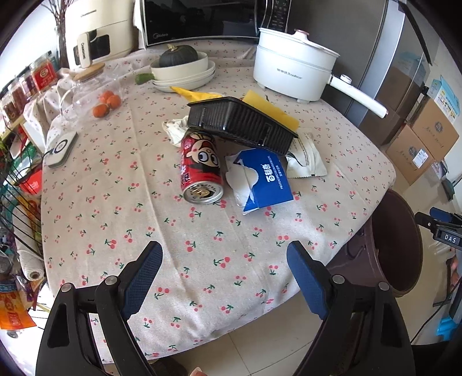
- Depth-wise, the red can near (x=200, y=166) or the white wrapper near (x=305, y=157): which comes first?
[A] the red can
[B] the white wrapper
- [A] the red can
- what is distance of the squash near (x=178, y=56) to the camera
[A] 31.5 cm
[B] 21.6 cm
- [A] 31.5 cm
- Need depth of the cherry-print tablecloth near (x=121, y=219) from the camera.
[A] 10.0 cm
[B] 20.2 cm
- [B] 20.2 cm
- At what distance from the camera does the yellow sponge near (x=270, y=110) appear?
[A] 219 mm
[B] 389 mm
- [A] 219 mm
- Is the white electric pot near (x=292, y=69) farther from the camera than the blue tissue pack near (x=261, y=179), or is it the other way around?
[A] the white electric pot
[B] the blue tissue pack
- [A] the white electric pot
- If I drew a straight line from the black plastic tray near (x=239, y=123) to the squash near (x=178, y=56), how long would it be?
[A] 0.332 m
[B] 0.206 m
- [A] 0.332 m
